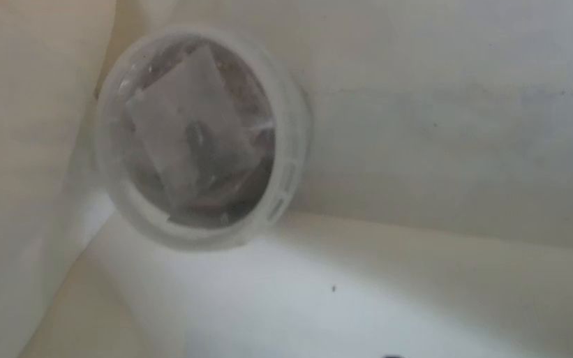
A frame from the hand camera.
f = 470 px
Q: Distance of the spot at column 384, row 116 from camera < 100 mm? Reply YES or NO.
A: NO
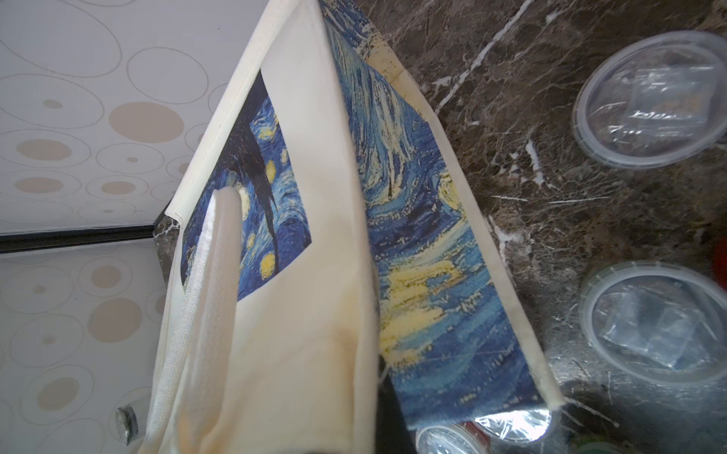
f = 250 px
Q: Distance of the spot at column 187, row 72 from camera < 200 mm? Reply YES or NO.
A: NO
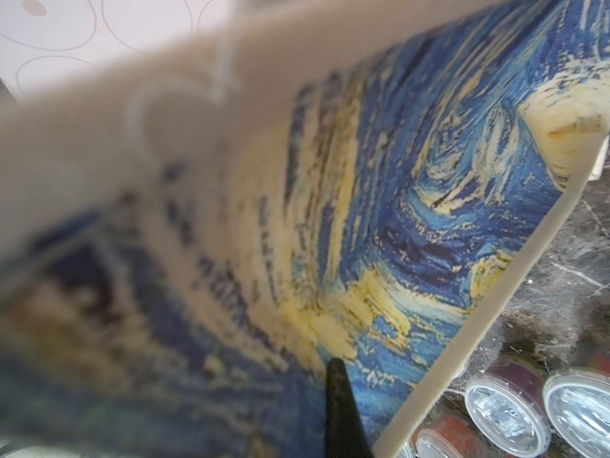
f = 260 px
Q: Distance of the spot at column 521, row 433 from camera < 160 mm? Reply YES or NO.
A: NO
